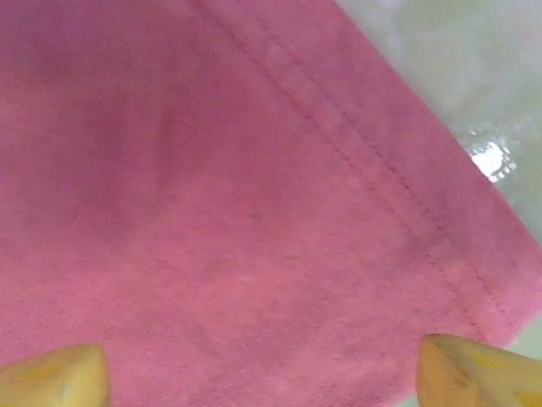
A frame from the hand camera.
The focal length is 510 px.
closest to cam between the spot at [188, 307] and the spot at [410, 5]? Answer: spot at [410, 5]
Compared with the spot at [289, 361], is the spot at [192, 40] farther from the camera? Answer: No
Please verify whether the lens is less than 8.6 centimetres from the spot at [215, 361]. Answer: No
is the spot at [135, 45] closer than 4 centimetres to the camera Answer: No
The spot at [101, 67] is how far from the camera? Report lengths in centimetres. Leave out the unit. Answer: 10.3
